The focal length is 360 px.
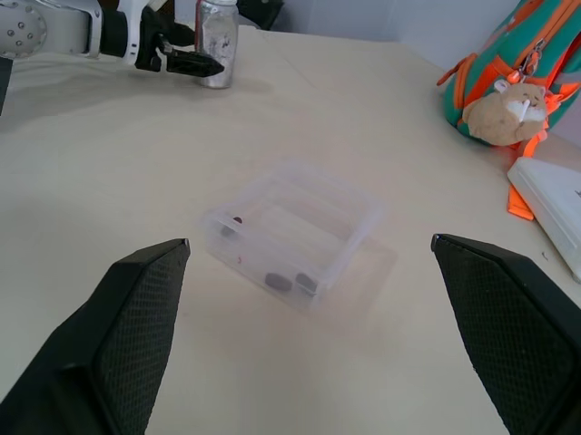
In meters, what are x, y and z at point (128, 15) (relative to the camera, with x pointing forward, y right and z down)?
(0.380, -0.166, -0.210)

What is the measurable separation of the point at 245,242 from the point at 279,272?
3.1cm

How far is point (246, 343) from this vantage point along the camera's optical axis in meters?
0.217

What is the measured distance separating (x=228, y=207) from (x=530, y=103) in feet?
1.314

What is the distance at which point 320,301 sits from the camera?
0.826ft

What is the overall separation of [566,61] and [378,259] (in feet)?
1.427

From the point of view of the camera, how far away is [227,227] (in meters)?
0.259

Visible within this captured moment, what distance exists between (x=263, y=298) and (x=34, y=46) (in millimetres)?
316

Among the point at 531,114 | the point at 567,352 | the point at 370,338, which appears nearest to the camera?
the point at 567,352

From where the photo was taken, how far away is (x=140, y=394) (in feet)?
0.223

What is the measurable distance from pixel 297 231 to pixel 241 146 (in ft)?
0.440

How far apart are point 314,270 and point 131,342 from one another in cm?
20.9

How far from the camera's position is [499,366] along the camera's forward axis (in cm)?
7.2

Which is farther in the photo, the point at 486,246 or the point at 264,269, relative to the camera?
the point at 264,269

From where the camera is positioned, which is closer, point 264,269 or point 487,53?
point 264,269

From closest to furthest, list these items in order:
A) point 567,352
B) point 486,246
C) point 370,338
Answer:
point 567,352, point 486,246, point 370,338

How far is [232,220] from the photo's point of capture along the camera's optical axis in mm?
276

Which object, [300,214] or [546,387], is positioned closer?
[546,387]

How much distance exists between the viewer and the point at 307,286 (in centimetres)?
24.4

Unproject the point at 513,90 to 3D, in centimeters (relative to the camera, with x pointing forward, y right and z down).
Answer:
(44.7, 28.4, -15.5)

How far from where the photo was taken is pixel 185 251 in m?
0.104

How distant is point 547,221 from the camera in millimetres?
387

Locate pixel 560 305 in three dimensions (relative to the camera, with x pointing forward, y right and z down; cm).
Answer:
(6.3, 4.8, 1.6)
